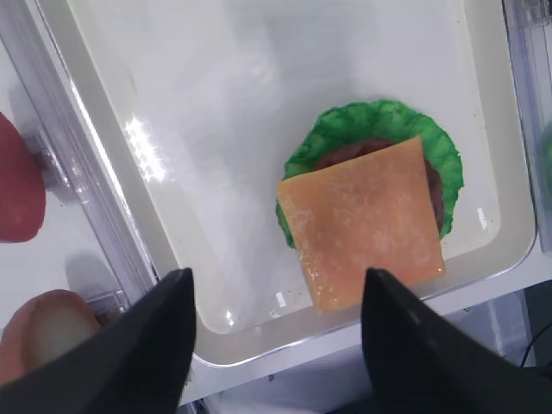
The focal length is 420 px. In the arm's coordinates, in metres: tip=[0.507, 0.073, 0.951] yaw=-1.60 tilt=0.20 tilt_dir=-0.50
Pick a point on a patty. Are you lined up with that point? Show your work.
Patty: pixel (365, 147)
Going straight down, the gripper lands at: (252, 182)
Offset right in the image ≈ 0.063 m
Offset up in the image ≈ 0.027 m
Image right, in the arm's axes = (cos(yaw), sin(yaw)) = (cos(-1.60), sin(-1.60)) = (-0.029, -1.000)
Image up, in the arm's axes = (-sin(yaw), cos(yaw)) = (1.000, -0.029)
Move = offset right × image right + offset up × image up = 0.063 × (-0.029, -1.000) + 0.027 × (1.000, -0.029) = (0.025, -0.064) m
Goal = tip + move = (0.507, 0.073) + (0.025, -0.064) = (0.532, 0.009) m
Distance to move = √(0.025² + (-0.064)²) = 0.069 m
Lined up (within 0.02 m)? 0.069 ≥ 0.02, so no
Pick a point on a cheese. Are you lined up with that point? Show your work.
Cheese: pixel (359, 215)
Going straight down, the gripper lands at: (252, 182)
Offset right in the image ≈ 0.059 m
Offset up in the image ≈ -0.011 m
Image right, in the arm's axes = (cos(yaw), sin(yaw)) = (cos(-1.60), sin(-1.60)) = (-0.029, -1.000)
Image up, in the arm's axes = (-sin(yaw), cos(yaw)) = (1.000, -0.029)
Move = offset right × image right + offset up × image up = 0.059 × (-0.029, -1.000) + (-0.011) × (1.000, -0.029) = (-0.013, -0.059) m
Goal = tip + move = (0.507, 0.073) + (-0.013, -0.059) = (0.494, 0.014) m
Distance to move = √((-0.013)² + (-0.059)²) = 0.060 m
Lined up (within 0.02 m)? 0.060 ≥ 0.02, so no
